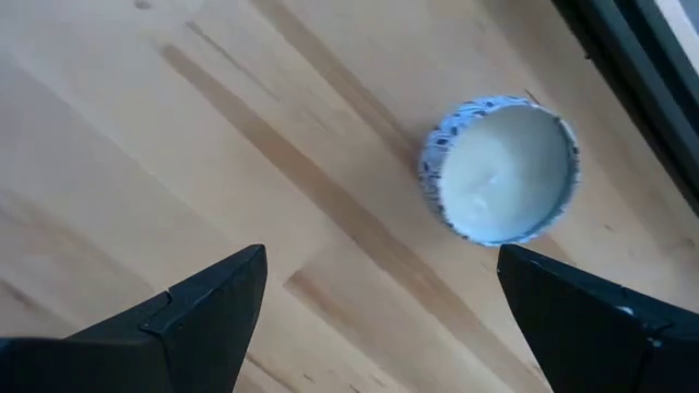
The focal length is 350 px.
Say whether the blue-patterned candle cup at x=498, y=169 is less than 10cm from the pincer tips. yes
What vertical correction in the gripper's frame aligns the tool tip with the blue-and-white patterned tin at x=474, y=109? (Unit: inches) 1.5in up
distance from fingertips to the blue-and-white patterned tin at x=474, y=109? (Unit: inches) 2.7in
